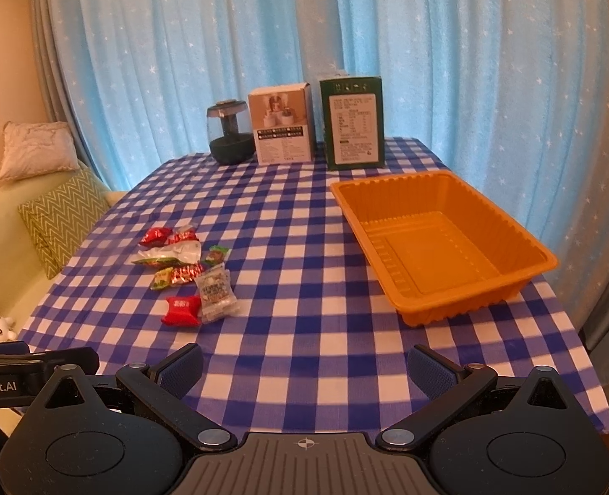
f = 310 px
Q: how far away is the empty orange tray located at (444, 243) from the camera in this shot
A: Roughly 42.7 cm.
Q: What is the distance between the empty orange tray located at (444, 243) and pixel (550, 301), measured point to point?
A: Roughly 17.8 cm.
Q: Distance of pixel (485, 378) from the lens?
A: Roughly 7.3 cm.
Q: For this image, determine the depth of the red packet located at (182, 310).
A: Roughly 33.7 cm.
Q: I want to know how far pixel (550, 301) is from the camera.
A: Roughly 30.2 cm.
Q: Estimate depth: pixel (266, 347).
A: Roughly 31.5 cm.
